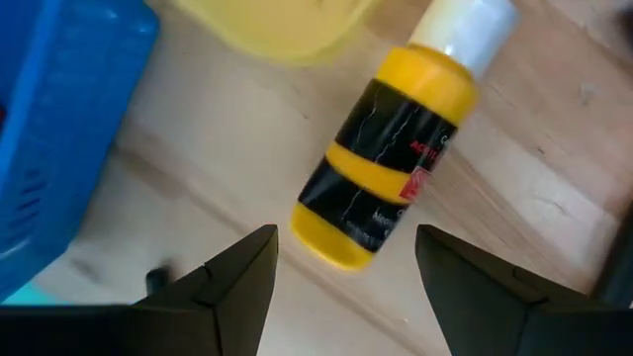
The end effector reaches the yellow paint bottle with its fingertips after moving 1 cm right, 3 cm up and 0 cm forward.
